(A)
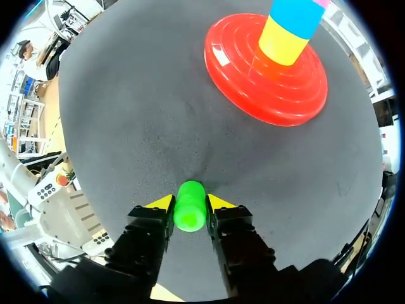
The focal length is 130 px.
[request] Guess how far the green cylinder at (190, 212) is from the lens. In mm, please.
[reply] 81 mm
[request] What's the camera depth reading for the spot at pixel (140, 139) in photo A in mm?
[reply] 141 mm
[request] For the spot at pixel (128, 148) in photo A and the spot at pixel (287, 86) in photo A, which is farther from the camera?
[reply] the spot at pixel (128, 148) in photo A
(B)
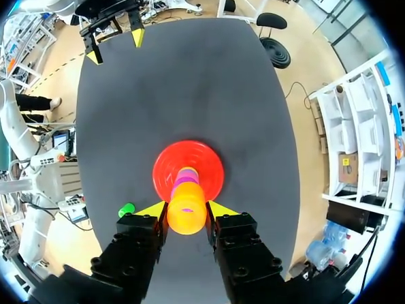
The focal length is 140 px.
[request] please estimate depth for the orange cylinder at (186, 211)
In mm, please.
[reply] 110 mm
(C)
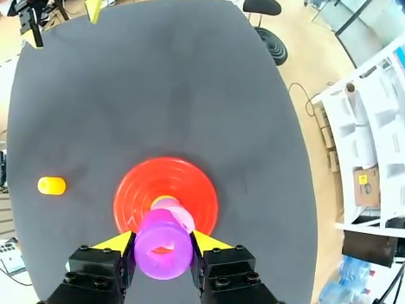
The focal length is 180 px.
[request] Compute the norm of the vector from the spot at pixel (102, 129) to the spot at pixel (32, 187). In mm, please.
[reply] 195 mm
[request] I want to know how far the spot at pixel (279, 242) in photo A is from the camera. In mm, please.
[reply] 111 mm
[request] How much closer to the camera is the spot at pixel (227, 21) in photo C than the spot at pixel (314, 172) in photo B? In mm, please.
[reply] 702 mm
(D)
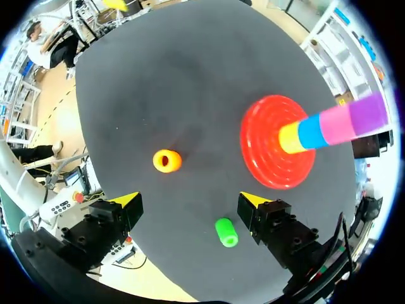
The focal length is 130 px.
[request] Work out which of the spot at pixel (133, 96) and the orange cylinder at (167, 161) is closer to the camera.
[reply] the orange cylinder at (167, 161)
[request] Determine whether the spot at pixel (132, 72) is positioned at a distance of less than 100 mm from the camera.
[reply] no
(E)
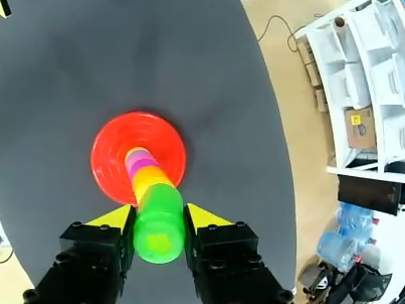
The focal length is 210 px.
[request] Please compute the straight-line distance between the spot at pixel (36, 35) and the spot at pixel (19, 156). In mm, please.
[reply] 251 mm
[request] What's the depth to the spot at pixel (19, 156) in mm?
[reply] 296 mm
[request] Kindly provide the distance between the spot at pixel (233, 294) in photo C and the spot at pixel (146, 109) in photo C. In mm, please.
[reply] 310 mm
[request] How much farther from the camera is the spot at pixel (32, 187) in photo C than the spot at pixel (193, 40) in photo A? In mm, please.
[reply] 104 mm
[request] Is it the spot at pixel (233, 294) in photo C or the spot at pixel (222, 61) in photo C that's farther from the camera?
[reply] the spot at pixel (222, 61) in photo C
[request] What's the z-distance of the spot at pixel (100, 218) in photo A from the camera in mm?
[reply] 152 mm
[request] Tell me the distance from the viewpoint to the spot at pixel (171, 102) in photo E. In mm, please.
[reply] 385 mm
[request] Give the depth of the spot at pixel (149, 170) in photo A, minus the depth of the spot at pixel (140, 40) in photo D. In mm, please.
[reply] -98 mm
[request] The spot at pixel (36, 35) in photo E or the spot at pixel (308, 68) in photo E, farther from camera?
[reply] the spot at pixel (308, 68) in photo E
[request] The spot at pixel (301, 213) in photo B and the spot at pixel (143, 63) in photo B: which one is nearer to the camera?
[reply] the spot at pixel (143, 63) in photo B
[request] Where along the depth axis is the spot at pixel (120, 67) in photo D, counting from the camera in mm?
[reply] 230 mm
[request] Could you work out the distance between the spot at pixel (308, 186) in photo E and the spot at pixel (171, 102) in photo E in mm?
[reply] 1417 mm
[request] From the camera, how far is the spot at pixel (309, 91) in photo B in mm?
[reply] 1130 mm
